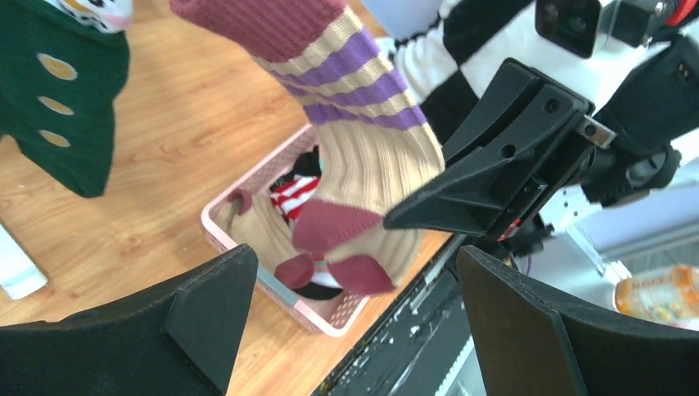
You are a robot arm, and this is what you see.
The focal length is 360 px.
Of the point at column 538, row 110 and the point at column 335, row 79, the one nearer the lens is the point at column 335, row 79.
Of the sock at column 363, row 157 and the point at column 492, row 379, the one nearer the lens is the point at column 492, row 379.
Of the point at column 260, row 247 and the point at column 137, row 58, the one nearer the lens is the point at column 260, row 247.
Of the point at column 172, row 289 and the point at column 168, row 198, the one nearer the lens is the point at column 172, row 289.
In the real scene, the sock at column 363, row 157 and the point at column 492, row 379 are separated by 5.1 in, point to point.
